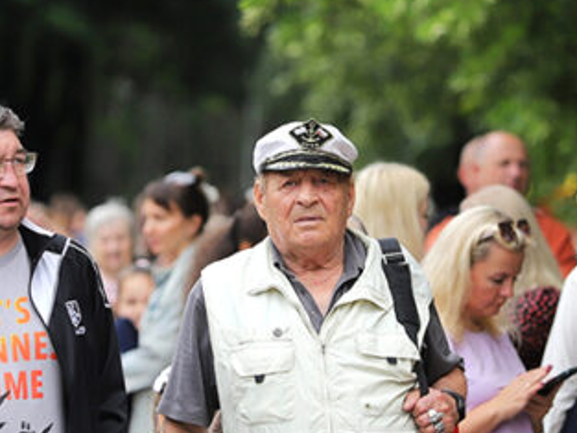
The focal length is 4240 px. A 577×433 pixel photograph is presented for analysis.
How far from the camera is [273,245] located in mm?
11117

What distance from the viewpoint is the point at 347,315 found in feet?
35.3

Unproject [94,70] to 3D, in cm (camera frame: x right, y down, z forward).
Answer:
(-309, -233, 6778)

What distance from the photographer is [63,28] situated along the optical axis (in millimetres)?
63189

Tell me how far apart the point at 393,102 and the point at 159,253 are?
23.6 m

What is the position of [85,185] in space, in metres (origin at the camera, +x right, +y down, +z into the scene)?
(-3.37, -0.52, 70.52)

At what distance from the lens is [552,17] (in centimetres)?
2803

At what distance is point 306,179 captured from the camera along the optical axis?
35.6 ft

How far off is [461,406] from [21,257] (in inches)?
55.5

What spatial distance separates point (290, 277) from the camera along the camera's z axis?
10914mm

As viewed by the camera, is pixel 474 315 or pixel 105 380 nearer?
pixel 105 380

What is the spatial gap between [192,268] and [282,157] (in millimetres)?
5218

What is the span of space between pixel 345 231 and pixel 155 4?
57.0 m

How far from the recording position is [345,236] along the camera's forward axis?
11241mm

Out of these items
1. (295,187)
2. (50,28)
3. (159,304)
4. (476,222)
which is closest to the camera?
(295,187)

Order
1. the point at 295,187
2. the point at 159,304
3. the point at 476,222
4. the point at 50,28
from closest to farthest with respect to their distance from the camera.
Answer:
the point at 295,187, the point at 476,222, the point at 159,304, the point at 50,28

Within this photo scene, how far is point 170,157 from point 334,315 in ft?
213

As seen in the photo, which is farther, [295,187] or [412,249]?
[412,249]

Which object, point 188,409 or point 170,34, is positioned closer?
point 188,409

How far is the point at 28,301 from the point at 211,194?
32.5ft

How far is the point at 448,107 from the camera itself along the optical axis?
4075cm

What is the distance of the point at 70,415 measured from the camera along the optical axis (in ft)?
37.2

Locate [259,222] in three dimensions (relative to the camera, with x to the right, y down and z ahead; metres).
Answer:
(-0.11, 0.02, 15.57)
